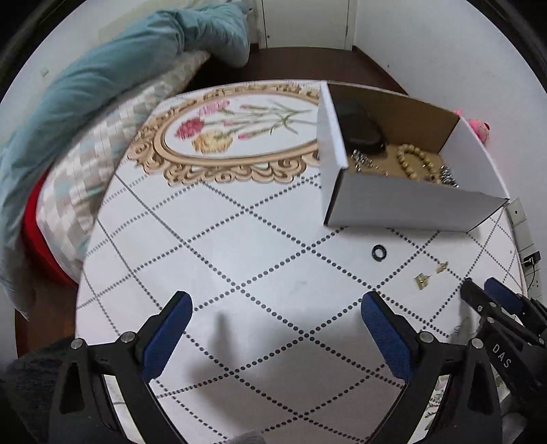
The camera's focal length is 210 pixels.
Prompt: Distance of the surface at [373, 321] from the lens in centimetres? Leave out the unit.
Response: 9.6

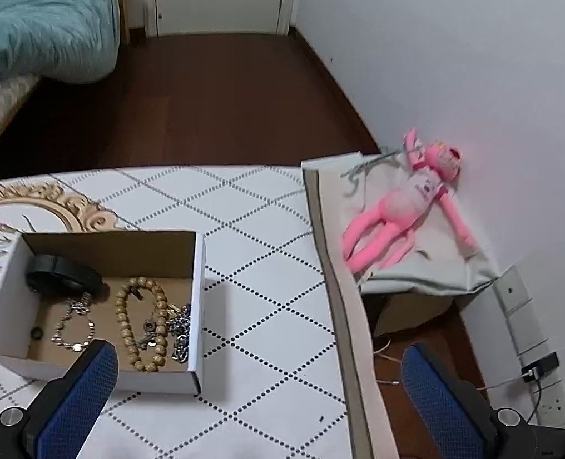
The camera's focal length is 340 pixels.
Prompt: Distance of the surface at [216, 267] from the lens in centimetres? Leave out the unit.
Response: 34.3

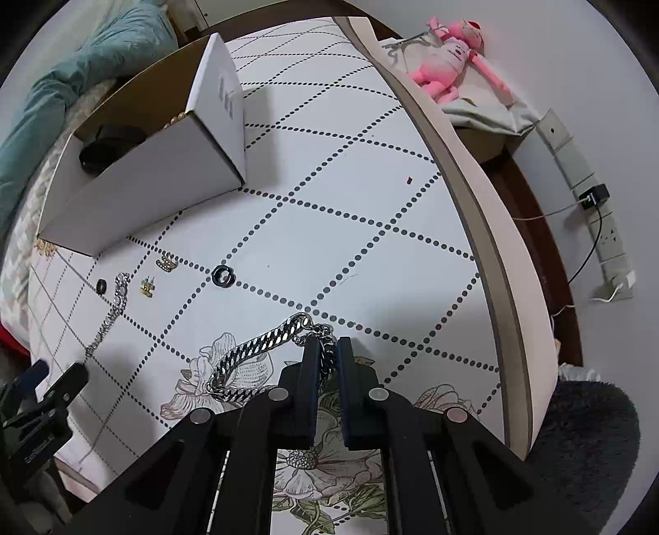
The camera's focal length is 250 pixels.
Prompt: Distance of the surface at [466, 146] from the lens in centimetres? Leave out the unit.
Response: 46.1

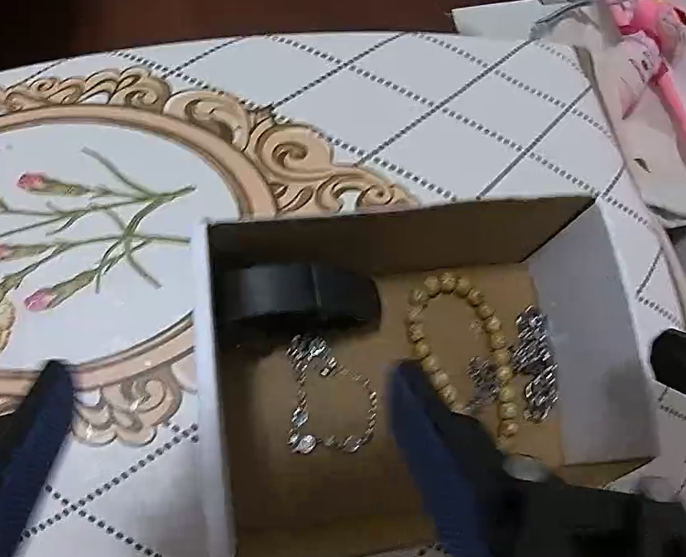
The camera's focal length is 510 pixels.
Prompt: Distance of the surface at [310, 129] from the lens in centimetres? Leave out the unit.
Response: 27.7

